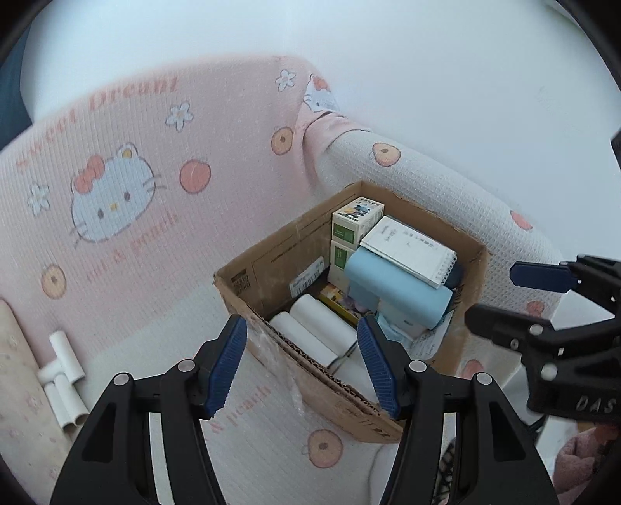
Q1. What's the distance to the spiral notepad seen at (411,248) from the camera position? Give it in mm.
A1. 315 millimeters.

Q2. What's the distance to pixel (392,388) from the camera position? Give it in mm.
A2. 70 millimeters.

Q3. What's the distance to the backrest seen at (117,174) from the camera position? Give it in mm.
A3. 281 millimeters.

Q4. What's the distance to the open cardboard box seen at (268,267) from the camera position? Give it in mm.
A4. 290 millimeters.

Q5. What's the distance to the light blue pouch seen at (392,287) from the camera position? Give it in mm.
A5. 296 millimeters.

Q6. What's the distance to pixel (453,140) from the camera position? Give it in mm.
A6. 371 millimeters.

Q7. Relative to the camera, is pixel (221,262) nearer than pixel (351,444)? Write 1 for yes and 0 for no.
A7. 0

